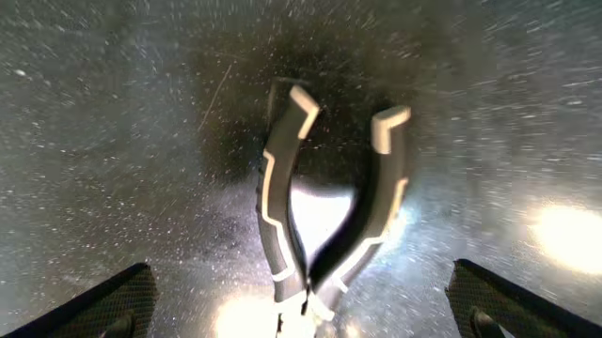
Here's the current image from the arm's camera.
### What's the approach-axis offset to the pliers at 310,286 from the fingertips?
In the gripper's forward direction, the gap from the tips to the pliers at 310,286 measures 2.8 cm.

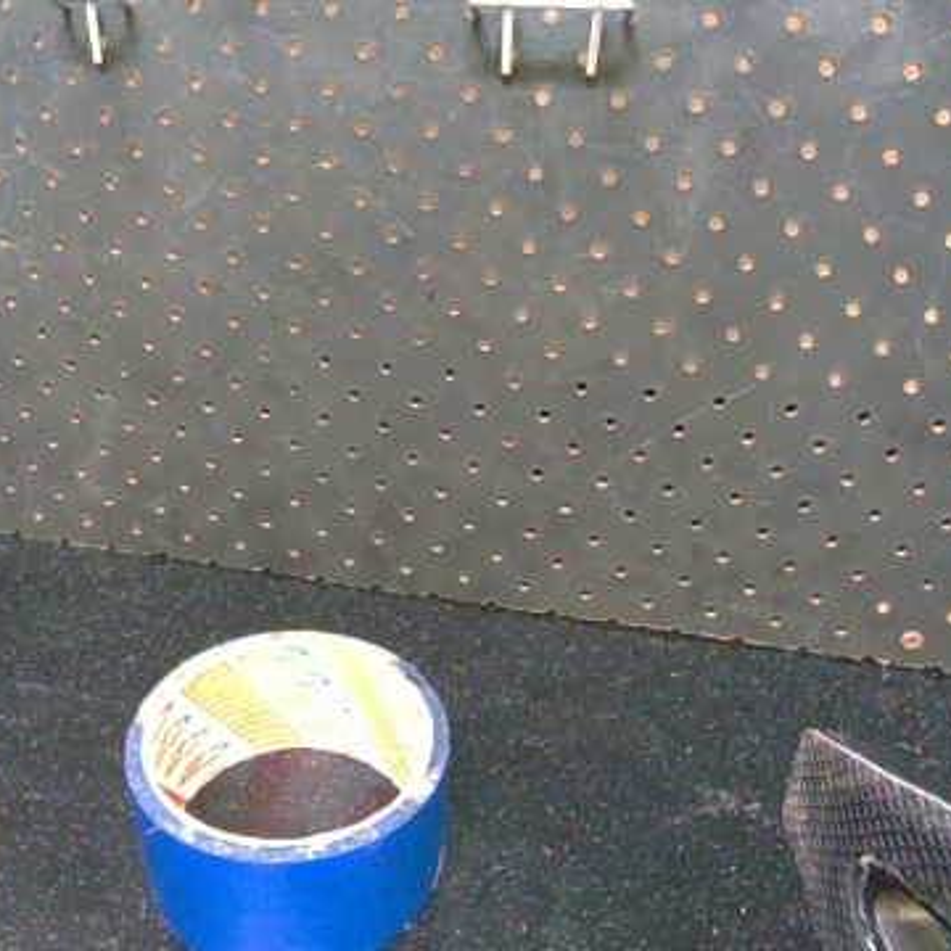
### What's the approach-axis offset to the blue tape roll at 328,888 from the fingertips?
In the gripper's forward direction, the gap from the tips to the blue tape roll at 328,888 measures 7.2 cm.

